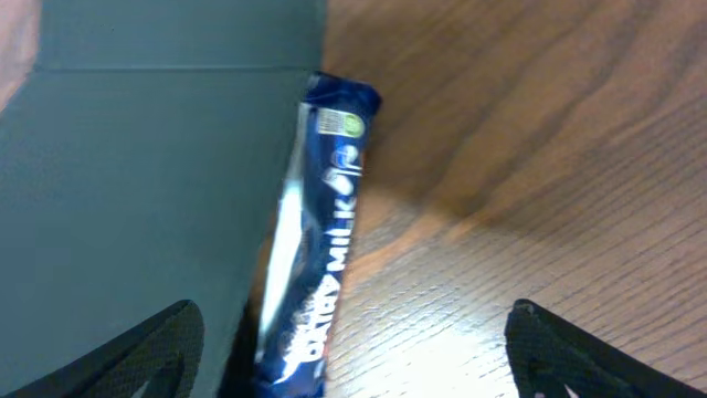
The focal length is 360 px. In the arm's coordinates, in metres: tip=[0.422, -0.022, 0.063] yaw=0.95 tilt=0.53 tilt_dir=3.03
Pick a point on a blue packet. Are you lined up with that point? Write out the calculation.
Blue packet: pixel (339, 105)
Going straight down, the gripper lands at: (394, 278)
Offset right in the picture ≈ -0.019 m
Offset up in the picture ≈ 0.074 m
Picture right, in the arm's axes = (cos(yaw), sin(yaw)) = (cos(0.95), sin(0.95)) = (0.582, 0.813)
Picture up, in the arm's axes = (-sin(yaw), cos(yaw)) = (-0.813, 0.582)
Move = offset right * picture right + offset up * picture up = -0.019 * (0.582, 0.813) + 0.074 * (-0.813, 0.582) = (-0.071, 0.028) m
Goal = tip + move = (0.422, -0.022) + (-0.071, 0.028) = (0.351, 0.006) m
Distance to move = sqrt((-0.071)^2 + 0.028^2) = 0.076 m
Lined up (within 0.02 m)? 0.076 >= 0.02, so no
